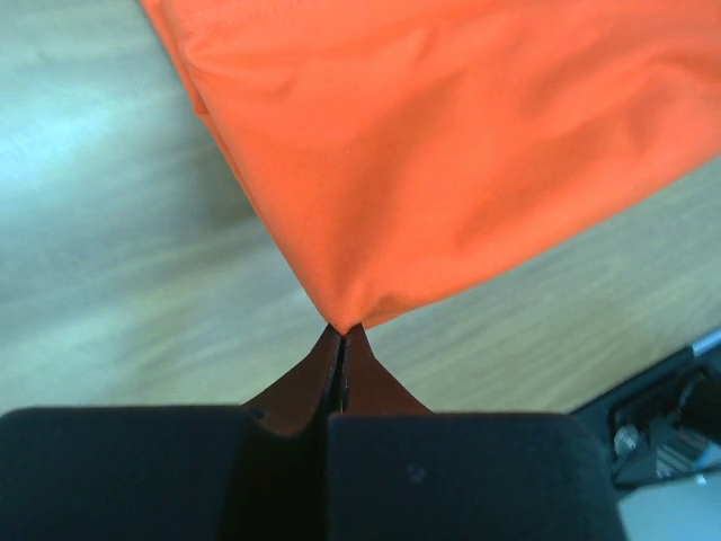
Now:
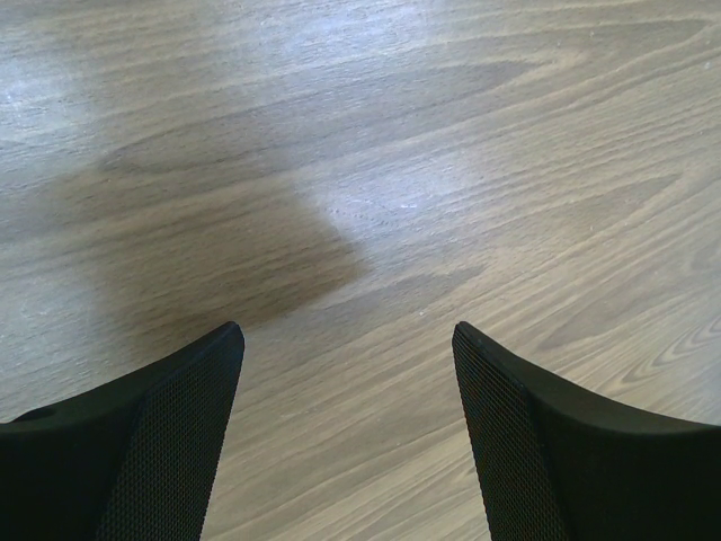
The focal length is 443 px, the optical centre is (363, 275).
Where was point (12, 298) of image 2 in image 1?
out of view
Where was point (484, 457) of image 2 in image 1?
on the gripper
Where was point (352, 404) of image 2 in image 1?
[144, 173]
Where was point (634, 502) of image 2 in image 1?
on the gripper
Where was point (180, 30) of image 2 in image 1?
out of view
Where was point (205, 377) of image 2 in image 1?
on the gripper
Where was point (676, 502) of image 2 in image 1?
on the gripper
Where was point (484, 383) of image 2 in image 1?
on the gripper
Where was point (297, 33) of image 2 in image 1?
out of view
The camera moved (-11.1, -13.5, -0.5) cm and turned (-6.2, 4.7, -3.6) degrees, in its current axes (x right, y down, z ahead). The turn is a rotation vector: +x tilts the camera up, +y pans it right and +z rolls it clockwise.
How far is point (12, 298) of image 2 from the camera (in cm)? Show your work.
Match in image 1: out of view, so can't triangulate
Depth by eye ~ 12.7 cm
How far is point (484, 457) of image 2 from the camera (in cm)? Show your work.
Match in image 1: it moves with the camera, so can't triangulate
Depth by eye ~ 11.2 cm
